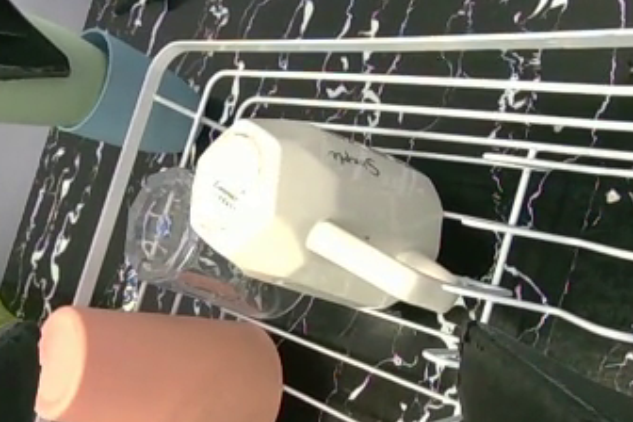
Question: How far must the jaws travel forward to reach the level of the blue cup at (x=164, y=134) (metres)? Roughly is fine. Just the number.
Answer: 0.35

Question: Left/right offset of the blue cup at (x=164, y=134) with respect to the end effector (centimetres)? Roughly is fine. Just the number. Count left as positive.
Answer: 6

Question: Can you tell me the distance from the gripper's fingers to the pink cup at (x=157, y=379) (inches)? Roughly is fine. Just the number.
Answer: 10

